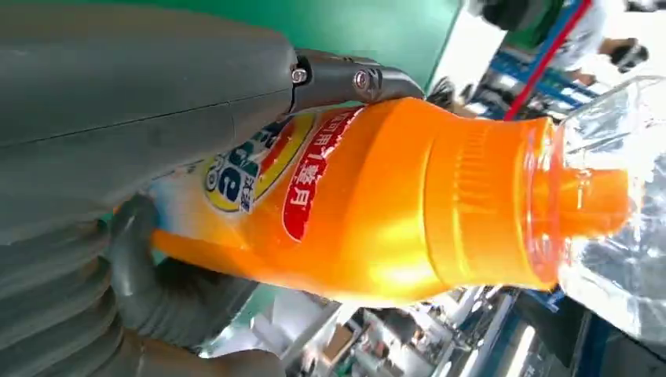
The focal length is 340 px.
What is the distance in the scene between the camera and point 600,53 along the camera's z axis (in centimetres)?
199.3

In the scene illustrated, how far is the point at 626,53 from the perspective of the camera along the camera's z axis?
1.91 m

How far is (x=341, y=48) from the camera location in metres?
0.47

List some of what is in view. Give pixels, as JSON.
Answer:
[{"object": "bottle", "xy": [408, 204]}]
